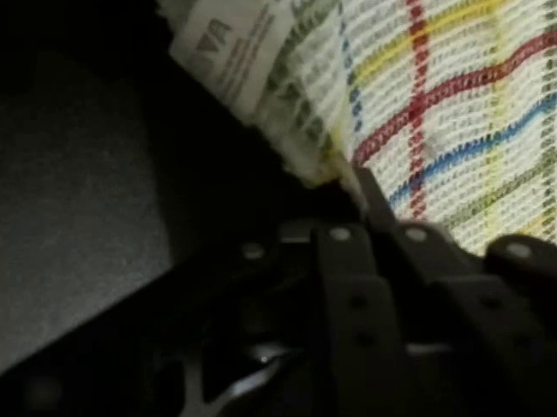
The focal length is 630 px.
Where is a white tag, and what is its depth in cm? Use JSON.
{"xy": [226, 44], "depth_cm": 14.7}
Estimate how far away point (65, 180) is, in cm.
15.7
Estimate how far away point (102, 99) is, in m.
0.15
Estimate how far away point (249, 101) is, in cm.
15.0
